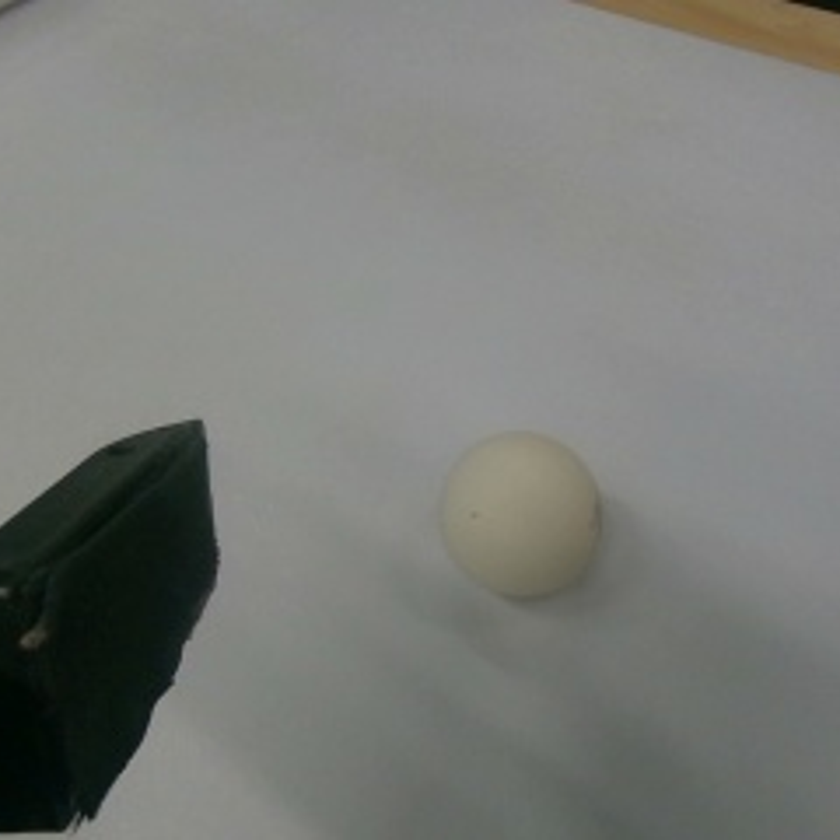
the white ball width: 4 cm
